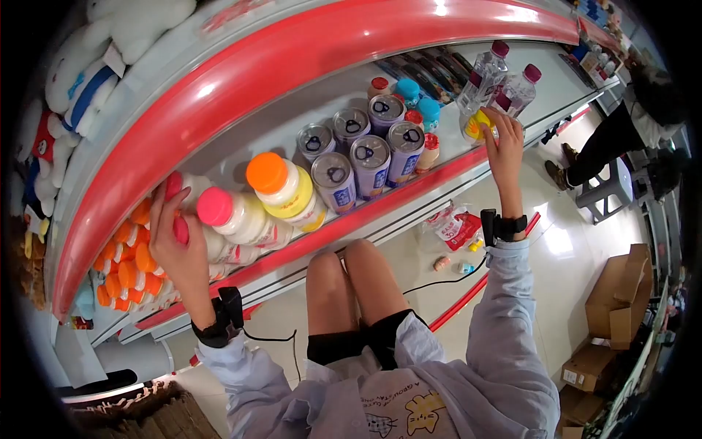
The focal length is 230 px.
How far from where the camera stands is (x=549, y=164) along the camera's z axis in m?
1.121

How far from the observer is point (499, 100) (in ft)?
1.069

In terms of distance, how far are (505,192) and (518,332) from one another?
22.5cm

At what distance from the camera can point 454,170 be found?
40.8 centimetres

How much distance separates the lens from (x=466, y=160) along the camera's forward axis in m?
0.405

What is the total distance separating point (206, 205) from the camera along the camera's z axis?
0.622 feet

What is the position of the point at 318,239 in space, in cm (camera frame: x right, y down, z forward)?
(-6.2, 4.4, 39.2)

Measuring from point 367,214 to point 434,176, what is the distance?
146 millimetres

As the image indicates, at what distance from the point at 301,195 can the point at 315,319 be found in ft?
1.362

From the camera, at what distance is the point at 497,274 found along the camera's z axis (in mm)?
329

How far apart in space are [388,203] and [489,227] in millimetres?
197

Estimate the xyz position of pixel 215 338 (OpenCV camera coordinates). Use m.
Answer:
(-0.179, 0.161, 0.219)

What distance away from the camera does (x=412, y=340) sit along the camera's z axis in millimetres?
459

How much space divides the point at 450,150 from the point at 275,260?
0.397 metres

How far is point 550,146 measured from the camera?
1138mm

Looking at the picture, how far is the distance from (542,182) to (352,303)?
1660mm

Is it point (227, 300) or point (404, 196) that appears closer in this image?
point (227, 300)

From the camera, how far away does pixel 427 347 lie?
1.490 feet

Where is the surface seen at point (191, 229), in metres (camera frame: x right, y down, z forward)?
(-0.177, 0.017, 0.200)
